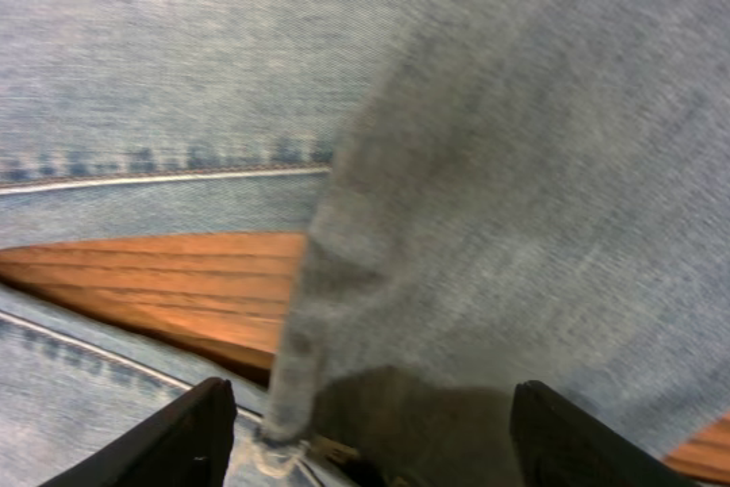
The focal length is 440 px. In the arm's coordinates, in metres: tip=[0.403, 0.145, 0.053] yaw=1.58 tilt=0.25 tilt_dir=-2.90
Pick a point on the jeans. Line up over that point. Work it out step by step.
Jeans: pixel (552, 230)
Where the gripper would land: (382, 308)
Offset right in the picture ≈ 0.056 m
Offset up in the picture ≈ 0.029 m
Picture right, in the arm's axes = (cos(yaw), sin(yaw)) = (cos(1.58), sin(1.58)) = (-0.009, 1.000)
Picture up, in the arm's axes = (-sin(yaw), cos(yaw)) = (-1.000, -0.009)
Move = offset right × picture right + offset up × picture up = 0.056 × (-0.009, 1.000) + 0.029 × (-1.000, -0.009) = (-0.030, 0.056) m
New position = tip + move = (0.403, 0.145) + (-0.030, 0.056) = (0.373, 0.201) m
Length of the move = √((-0.030)² + 0.056²) = 0.064 m
Lined up before moving (within 0.02 m)? 0.064 ≥ 0.02, so no
